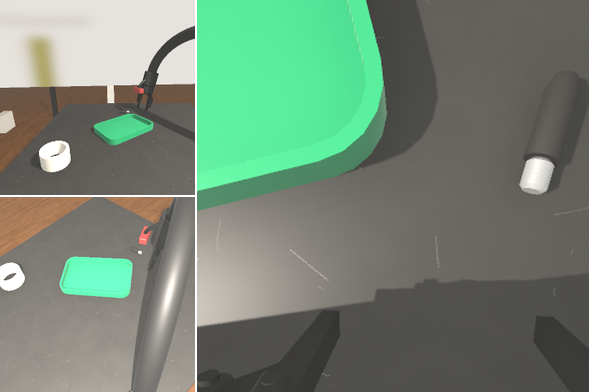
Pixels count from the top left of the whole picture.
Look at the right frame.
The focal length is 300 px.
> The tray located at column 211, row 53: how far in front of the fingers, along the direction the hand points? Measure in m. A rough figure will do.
approx. 0.04 m
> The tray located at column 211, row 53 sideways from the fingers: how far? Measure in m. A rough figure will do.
left: 0.10 m
